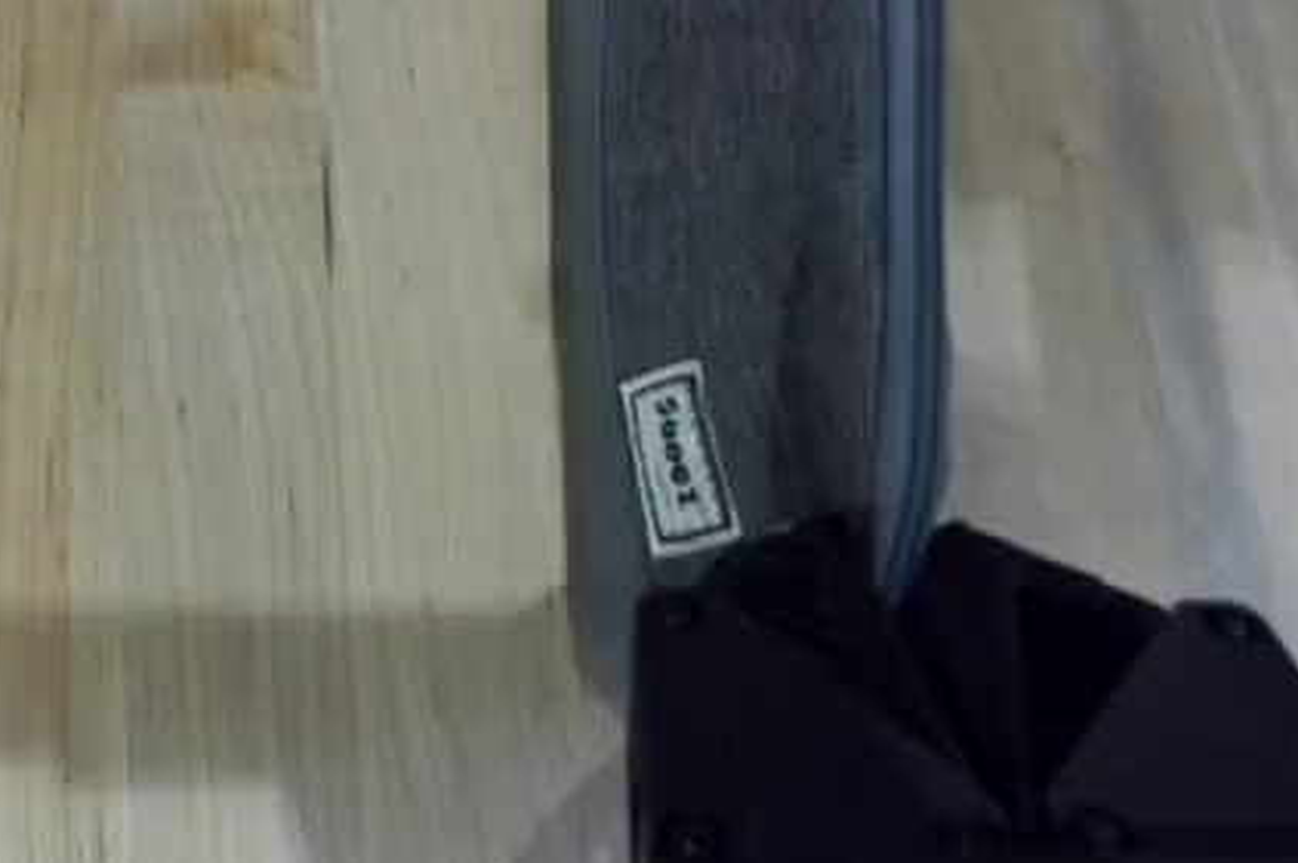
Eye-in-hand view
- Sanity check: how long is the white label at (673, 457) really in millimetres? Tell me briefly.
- Maybe 38mm.
